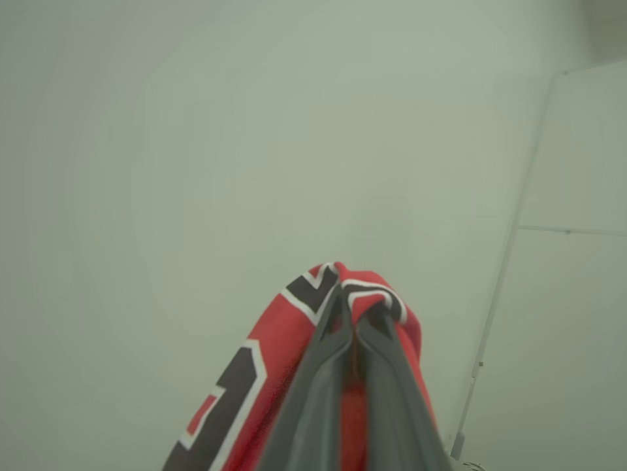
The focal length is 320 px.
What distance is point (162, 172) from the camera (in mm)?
515

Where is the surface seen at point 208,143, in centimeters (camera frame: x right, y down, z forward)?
(-16.7, -14.5, 54.1)

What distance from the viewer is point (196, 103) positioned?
1.721ft

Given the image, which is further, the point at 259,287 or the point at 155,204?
the point at 259,287

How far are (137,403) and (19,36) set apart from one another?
1.722 feet

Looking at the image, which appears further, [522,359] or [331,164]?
[522,359]

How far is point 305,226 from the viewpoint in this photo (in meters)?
0.646

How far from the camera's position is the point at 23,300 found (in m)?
0.447

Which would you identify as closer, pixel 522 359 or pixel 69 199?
pixel 69 199

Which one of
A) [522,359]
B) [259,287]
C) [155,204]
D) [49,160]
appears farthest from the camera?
[522,359]

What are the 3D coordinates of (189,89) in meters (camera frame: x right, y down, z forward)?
(-0.187, -0.219, 0.518)

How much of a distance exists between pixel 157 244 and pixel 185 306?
0.363ft

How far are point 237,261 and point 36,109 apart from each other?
1.077 ft

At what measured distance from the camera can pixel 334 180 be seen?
66.7 centimetres

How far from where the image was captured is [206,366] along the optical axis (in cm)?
58.6

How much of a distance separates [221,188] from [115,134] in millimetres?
156

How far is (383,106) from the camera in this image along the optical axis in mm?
708

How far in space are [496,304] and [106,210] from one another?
110.2 centimetres

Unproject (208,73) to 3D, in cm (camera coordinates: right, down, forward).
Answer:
(-16.1, -24.8, 52.8)

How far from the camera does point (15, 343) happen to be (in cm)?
44.5

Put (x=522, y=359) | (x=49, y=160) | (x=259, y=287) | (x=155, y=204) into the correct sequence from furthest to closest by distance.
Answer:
(x=522, y=359) > (x=259, y=287) > (x=155, y=204) > (x=49, y=160)

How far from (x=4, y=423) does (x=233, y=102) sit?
567 mm

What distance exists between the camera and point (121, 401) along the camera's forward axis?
516mm
